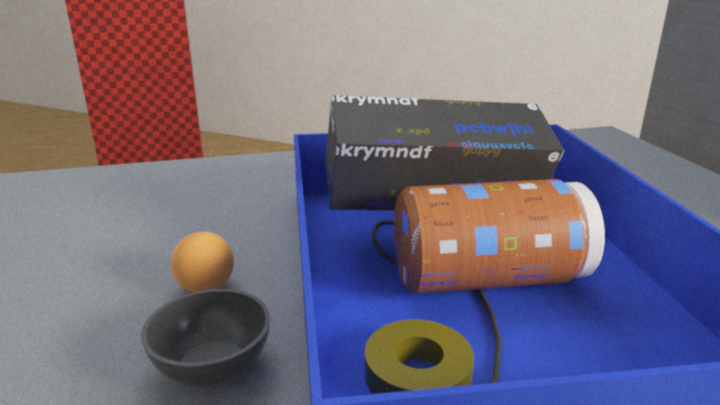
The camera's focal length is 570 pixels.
Q: Estimate the distance from the camera to the ball near [202, 262]. Answer in cm.
A: 44.0 cm
Q: What distance is the bowl near [206, 336] from the camera at in cm?
A: 40.6 cm
Q: Say the depth of the point at [149, 110]. Answer in cm.
A: 190.6 cm
